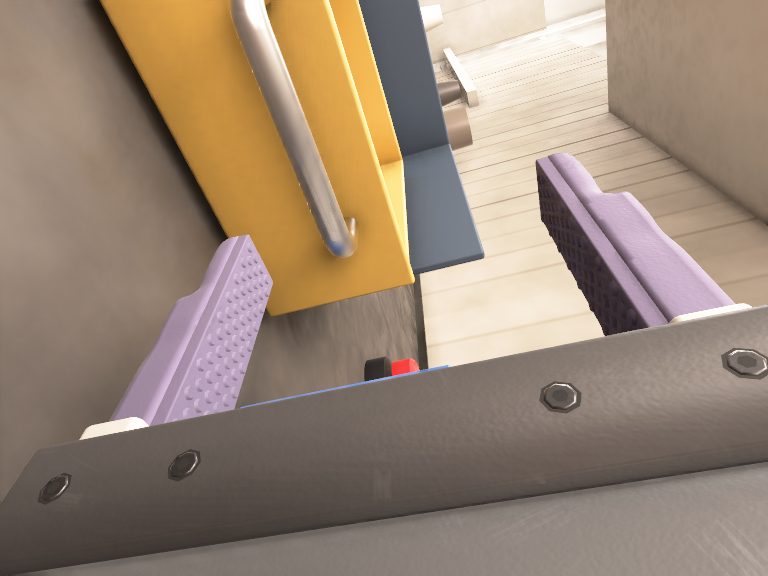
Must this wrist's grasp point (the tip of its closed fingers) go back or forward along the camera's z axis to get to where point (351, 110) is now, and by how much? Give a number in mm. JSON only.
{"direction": "forward", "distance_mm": 54}

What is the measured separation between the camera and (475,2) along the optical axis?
2.585m

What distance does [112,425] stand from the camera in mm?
91

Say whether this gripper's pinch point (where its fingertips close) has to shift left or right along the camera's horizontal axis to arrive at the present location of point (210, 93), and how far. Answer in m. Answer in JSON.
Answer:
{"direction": "left", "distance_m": 0.075}

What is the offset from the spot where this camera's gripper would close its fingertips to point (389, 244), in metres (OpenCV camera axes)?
(0.000, -0.002, 0.091)

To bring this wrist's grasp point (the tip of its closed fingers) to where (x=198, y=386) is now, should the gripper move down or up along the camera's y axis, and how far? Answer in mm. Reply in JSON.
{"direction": "down", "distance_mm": 41}

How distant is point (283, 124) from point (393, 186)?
0.613 feet

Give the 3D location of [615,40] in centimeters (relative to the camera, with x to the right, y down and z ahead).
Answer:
(62.7, -67.1, 131.0)

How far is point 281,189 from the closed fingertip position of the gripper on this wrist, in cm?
9.4

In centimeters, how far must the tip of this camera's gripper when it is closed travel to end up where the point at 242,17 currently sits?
8.6

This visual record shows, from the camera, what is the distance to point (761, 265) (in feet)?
2.575

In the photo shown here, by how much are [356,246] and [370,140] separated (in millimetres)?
47

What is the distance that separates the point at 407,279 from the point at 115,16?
0.167 meters

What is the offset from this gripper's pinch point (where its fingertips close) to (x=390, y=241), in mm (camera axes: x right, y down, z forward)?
(0, -4, 90)

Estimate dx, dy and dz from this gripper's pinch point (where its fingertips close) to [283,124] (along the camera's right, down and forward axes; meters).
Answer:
(-0.040, -0.041, 0.026)

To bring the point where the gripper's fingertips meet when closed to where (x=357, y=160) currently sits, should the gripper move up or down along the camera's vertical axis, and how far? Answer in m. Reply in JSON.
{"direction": "up", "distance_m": 0.038}

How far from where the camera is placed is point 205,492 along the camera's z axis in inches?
2.42

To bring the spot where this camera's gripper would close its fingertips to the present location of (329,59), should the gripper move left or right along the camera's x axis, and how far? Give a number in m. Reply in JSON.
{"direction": "left", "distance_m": 0.025}

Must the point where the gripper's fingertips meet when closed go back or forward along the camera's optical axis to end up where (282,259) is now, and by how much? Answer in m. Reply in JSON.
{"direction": "forward", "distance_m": 0.096}

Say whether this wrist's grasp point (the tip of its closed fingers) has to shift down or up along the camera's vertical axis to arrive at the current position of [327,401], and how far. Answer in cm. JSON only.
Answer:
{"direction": "down", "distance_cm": 3.6}
